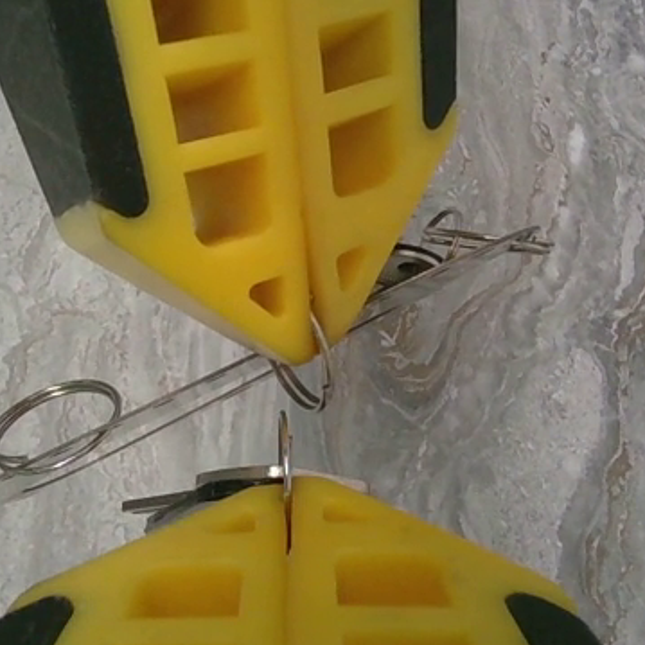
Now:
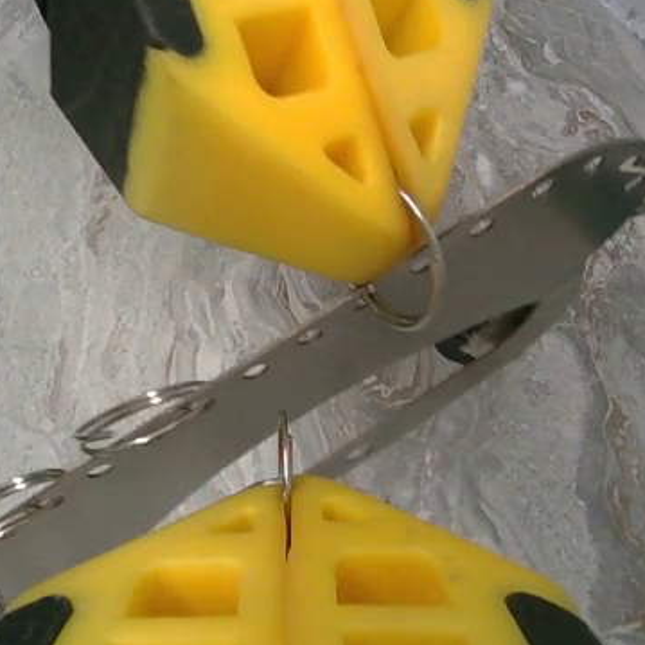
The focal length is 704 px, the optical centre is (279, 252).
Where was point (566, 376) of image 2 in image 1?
[587, 404]
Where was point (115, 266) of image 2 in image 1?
hidden
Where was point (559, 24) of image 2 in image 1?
out of view
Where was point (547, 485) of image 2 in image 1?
[531, 515]
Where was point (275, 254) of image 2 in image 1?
moved
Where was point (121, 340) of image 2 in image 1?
hidden
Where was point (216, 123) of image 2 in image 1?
moved
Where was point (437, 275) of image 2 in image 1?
moved
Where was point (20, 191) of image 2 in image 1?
out of view
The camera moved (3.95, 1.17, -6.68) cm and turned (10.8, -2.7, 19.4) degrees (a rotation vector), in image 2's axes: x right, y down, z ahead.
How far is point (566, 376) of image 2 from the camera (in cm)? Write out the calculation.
In image 1: (587, 404)
Lens distortion: small
With the camera's turn undone = (587, 404) rotated by (-10.8, 2.7, -19.4) degrees = (701, 425)
Parallax in x = 701 - 566 = 135 px
Pixels from centre = 701 - 279 = 422 px
Depth = (focal length * move right - pixels from centre * move ahead) / parallax = (704 * 3.95 - 422 * (-6.68)) / 135 = (2780.8 - (-2818.96)) / 135 = 5599.76 / 135 = 41.5 cm
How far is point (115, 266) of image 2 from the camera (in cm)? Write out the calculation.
In image 1: hidden, so can't triangulate
Depth by eye ~ 40.7 cm
